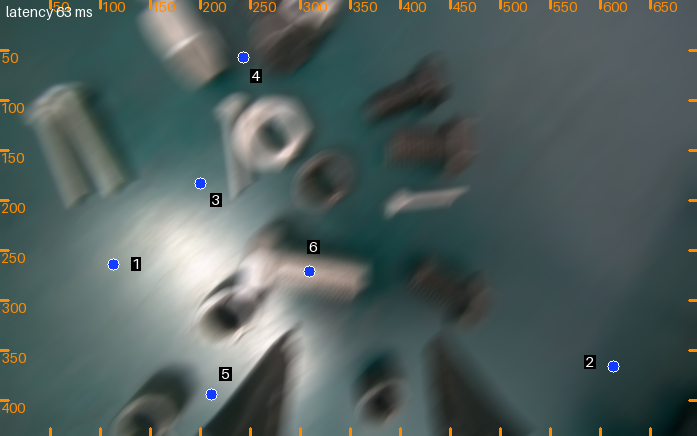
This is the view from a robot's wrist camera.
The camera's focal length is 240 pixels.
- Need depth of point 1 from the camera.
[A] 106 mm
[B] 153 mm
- A
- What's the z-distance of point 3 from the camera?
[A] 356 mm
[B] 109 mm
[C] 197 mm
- B
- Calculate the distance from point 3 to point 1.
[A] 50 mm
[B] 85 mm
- A
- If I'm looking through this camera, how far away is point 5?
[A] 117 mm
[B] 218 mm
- A
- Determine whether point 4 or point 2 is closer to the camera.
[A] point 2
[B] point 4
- B
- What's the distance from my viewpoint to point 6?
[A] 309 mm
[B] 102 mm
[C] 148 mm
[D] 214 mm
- B
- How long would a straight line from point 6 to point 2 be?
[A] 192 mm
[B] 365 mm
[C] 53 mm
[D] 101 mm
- A
